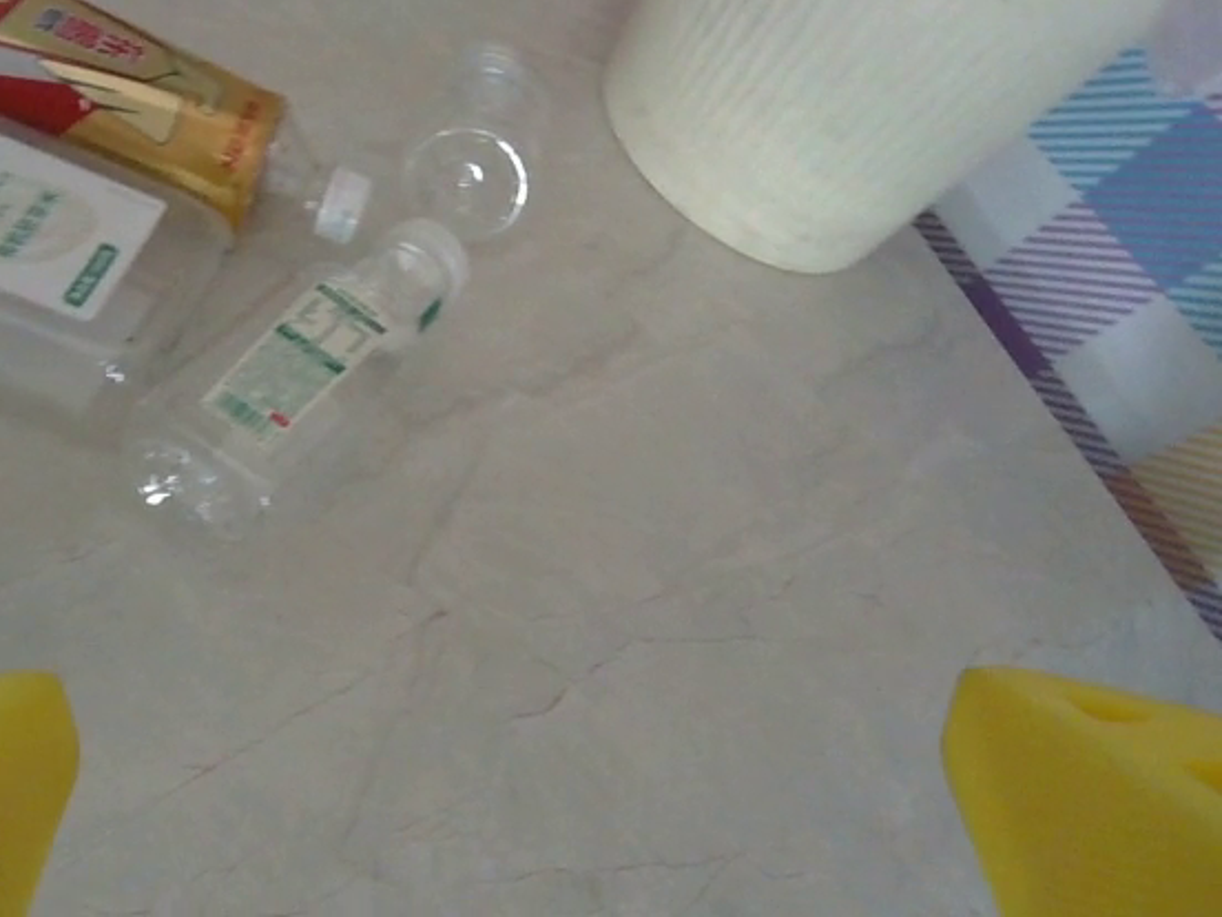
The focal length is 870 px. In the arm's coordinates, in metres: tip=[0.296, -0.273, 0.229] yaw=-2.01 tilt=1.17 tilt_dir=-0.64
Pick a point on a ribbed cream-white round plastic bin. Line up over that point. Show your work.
Ribbed cream-white round plastic bin: at (866, 56)
Going straight down, the gripper lands: below the picture
Offset right in the picture ≈ 0.220 m
Offset up in the picture ≈ 0.355 m
Picture right, in the arm's axes = (cos(yaw), sin(yaw)) = (cos(-2.01), sin(-2.01)) = (-0.425, -0.905)
Picture up, in the arm's axes = (-sin(yaw), cos(yaw)) = (0.905, -0.425)
Move = offset right * picture right + offset up * picture up = 0.220 * (-0.425, -0.905) + 0.355 * (0.905, -0.425) = (0.228, -0.350) m
New position = tip + move = (0.296, -0.273) + (0.228, -0.350) = (0.524, -0.623) m
Length of the move = sqrt(0.228^2 + (-0.350)^2) = 0.418 m
Lined up before moving (within 0.02 m)? 0.418 >= 0.02, so no
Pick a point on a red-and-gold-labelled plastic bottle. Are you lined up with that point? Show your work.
Red-and-gold-labelled plastic bottle: at (94, 74)
Going straight down, the gripper lands: below the picture
Offset right in the picture ≈ -0.100 m
Offset up in the picture ≈ 0.255 m
Picture right, in the arm's axes = (cos(yaw), sin(yaw)) = (cos(-2.01), sin(-2.01)) = (-0.425, -0.905)
Picture up, in the arm's axes = (-sin(yaw), cos(yaw)) = (0.905, -0.425)
Move = offset right * picture right + offset up * picture up = -0.100 * (-0.425, -0.905) + 0.255 * (0.905, -0.425) = (0.273, -0.018) m
New position = tip + move = (0.296, -0.273) + (0.273, -0.018) = (0.569, -0.291) m
Length of the move = sqrt(0.273^2 + (-0.018)^2) = 0.274 m
Lined up (within 0.02 m)? 0.274 >= 0.02, so no
